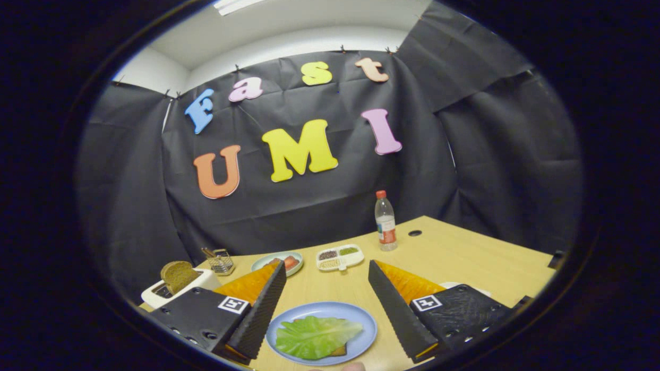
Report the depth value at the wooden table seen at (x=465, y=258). 30.2 centimetres.
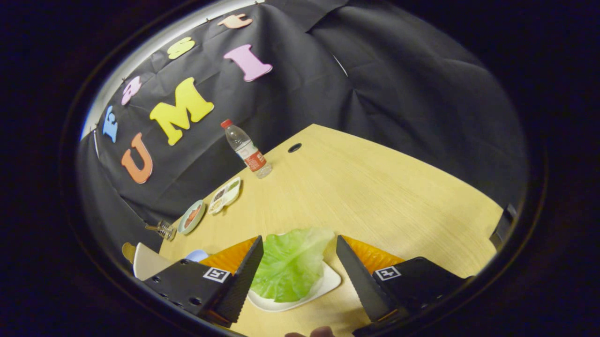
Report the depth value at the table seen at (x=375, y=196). 20.8 centimetres.
